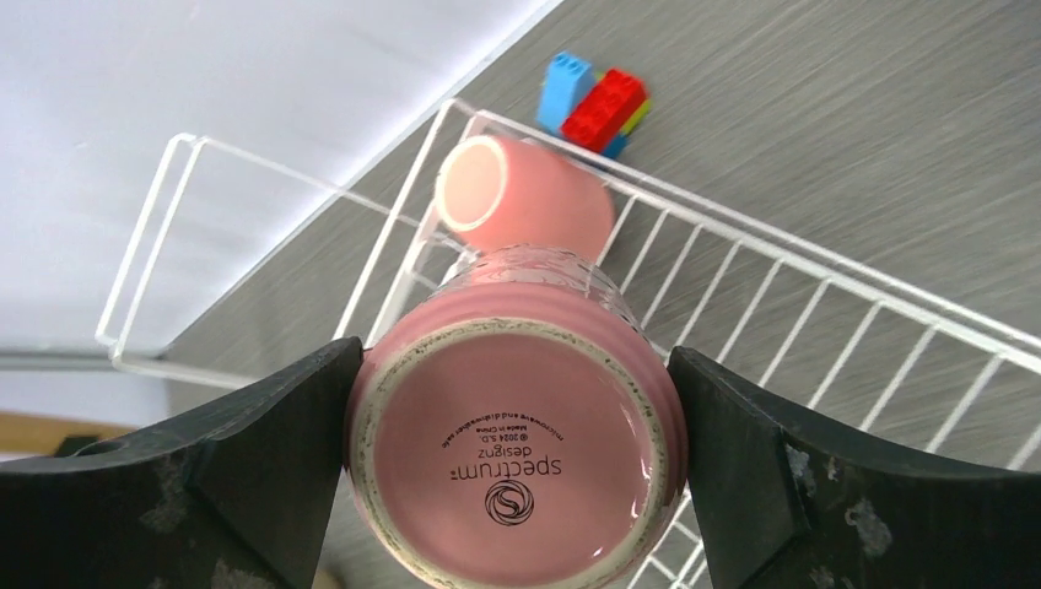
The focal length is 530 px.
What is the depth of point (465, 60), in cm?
52.8
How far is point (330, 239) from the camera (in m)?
0.64
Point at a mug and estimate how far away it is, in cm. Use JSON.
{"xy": [514, 444], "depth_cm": 11.1}
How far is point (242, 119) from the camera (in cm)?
52.7
